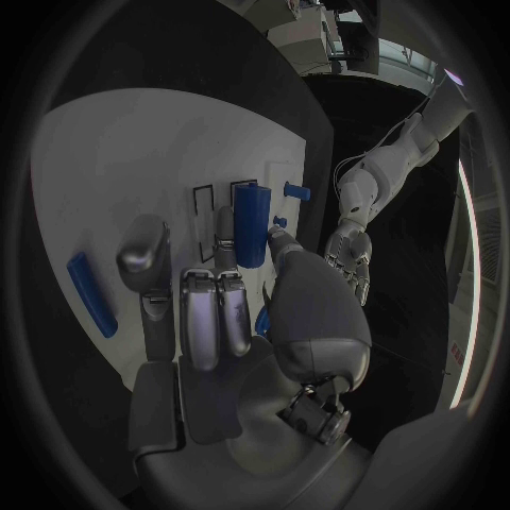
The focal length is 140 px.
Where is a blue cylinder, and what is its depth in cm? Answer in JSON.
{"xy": [252, 202], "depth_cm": 11.4}
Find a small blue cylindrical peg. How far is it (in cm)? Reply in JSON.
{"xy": [298, 191], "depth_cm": 21.2}
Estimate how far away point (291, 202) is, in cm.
26.8
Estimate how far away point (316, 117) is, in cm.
28.8
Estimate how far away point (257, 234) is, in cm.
12.4
